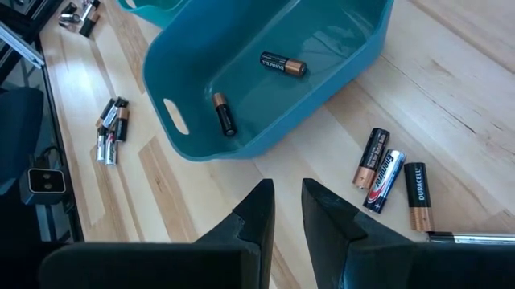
* **the darker teal plastic bin located at (326, 32) forward distance from tips along the gripper's pointing direction:** 18 centimeters
* **remaining stroke from the gripper tips to the AA battery located at (111, 144):** 25 centimeters
* **the black-and-copper battery located at (380, 136) offset from gripper (L/R):** right by 8 centimeters
